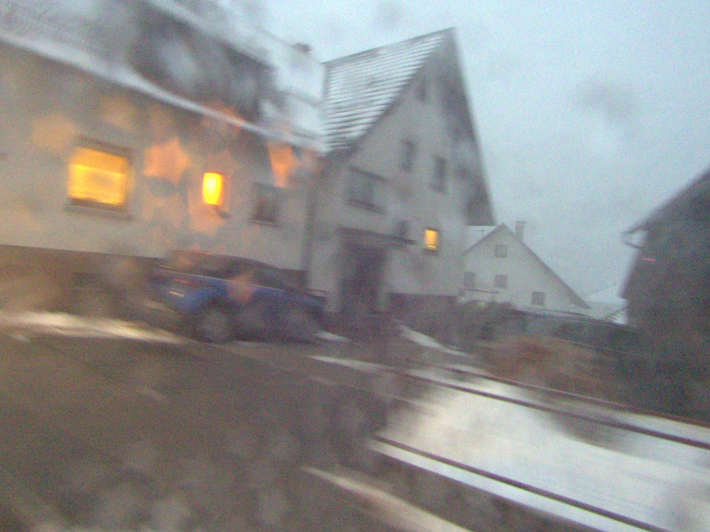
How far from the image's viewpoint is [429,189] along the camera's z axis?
17.8 meters

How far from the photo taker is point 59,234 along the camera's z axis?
873 cm

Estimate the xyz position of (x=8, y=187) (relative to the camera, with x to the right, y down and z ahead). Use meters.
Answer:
(-6.05, -1.32, 8.10)

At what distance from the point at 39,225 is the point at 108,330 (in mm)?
2407

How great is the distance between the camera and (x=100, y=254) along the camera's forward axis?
929 cm

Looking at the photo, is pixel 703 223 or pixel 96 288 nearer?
pixel 96 288

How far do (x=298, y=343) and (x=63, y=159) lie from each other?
563 centimetres

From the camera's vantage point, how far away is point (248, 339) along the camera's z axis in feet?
30.9

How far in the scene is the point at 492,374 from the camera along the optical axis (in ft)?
20.2

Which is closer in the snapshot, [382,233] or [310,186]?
[310,186]

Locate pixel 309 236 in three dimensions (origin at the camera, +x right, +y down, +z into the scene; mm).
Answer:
(-1326, -835, 13645)

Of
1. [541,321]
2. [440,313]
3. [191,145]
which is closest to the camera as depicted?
[541,321]

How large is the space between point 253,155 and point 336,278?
3998 millimetres

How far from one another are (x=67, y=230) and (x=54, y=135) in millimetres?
1689

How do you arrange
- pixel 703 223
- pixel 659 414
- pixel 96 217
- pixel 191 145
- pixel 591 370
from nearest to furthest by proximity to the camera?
pixel 591 370 < pixel 659 414 < pixel 96 217 < pixel 191 145 < pixel 703 223

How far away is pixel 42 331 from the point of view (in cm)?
686

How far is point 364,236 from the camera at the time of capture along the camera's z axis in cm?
1334

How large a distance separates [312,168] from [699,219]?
10.3m

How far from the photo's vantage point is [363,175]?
1428cm

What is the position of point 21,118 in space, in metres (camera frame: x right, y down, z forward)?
(-5.85, -2.50, 8.17)

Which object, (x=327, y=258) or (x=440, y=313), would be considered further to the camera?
(x=440, y=313)

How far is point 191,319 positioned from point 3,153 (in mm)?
4274

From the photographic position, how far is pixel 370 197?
1451cm
